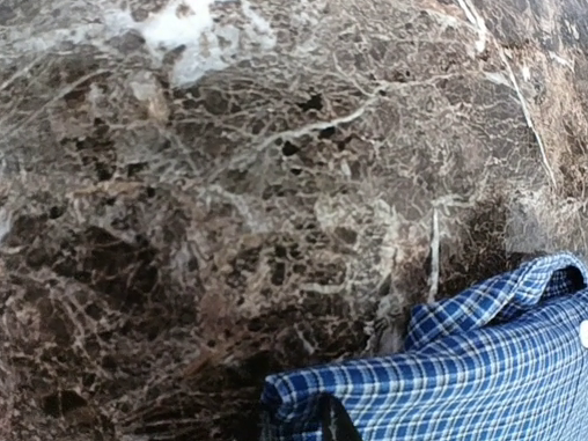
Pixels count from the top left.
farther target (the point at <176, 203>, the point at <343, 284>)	The point at <343, 284>
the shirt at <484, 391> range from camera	104 millimeters
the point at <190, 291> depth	87 millimeters
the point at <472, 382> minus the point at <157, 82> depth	21 millimeters
